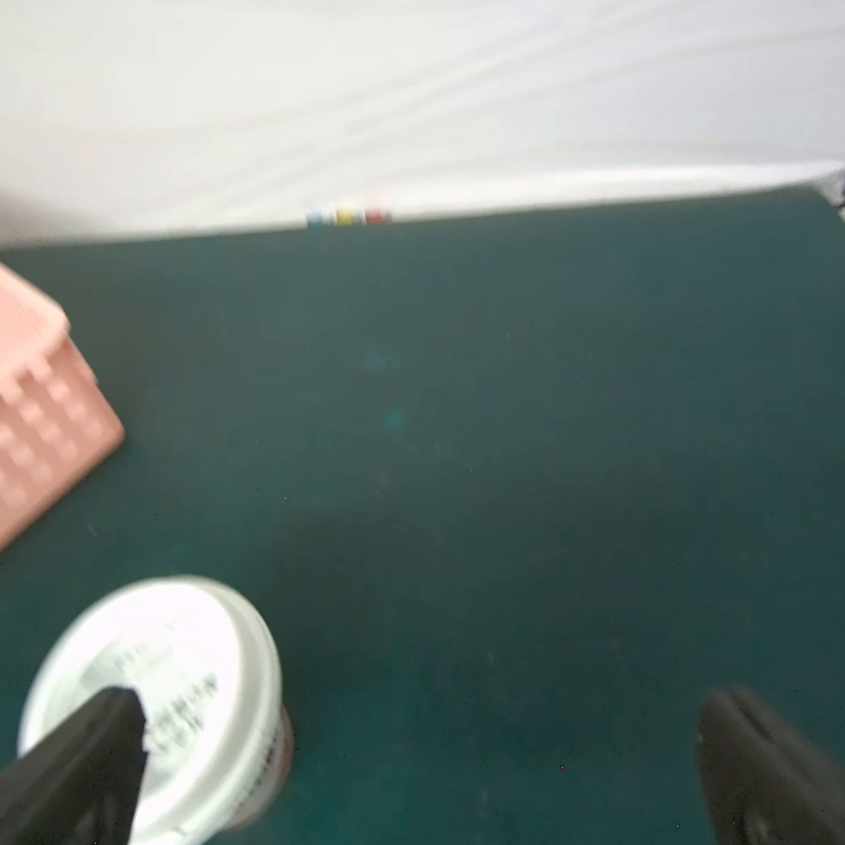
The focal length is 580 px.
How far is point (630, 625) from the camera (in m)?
0.245
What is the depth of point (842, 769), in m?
0.208
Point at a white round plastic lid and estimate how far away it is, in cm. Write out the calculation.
Pixel: (172, 638)
Opposite edges: (80, 616), (236, 794)
Apparent size = sqrt((236 - 80)^2 + (794 - 616)^2) = 237 px
True size: about 7.3 cm
Distance = focal length * true size / apparent size = 580 * 7.3 / 237 = 17.9 cm
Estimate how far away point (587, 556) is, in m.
0.265
